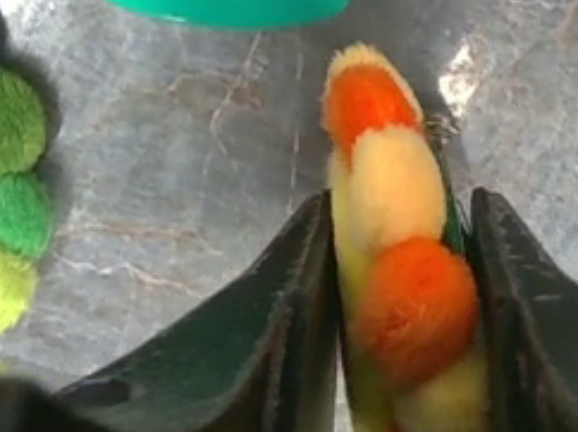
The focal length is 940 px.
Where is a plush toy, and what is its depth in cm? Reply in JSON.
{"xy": [409, 325], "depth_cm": 10.4}
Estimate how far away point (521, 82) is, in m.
0.16
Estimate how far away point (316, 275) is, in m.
0.11
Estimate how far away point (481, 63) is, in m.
0.16
